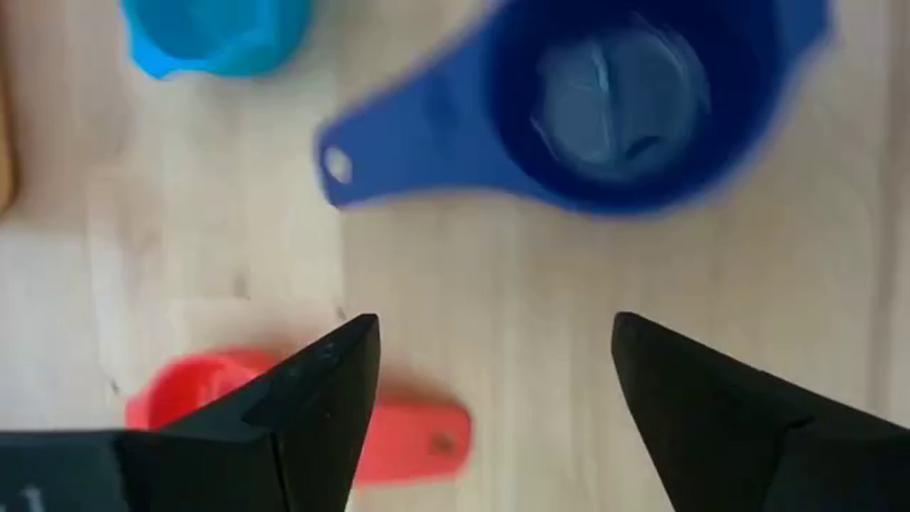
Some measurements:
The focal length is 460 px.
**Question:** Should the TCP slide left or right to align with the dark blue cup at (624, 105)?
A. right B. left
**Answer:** A.

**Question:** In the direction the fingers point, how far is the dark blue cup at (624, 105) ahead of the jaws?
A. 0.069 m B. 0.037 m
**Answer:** A.

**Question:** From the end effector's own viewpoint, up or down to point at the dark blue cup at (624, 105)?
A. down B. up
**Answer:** B.

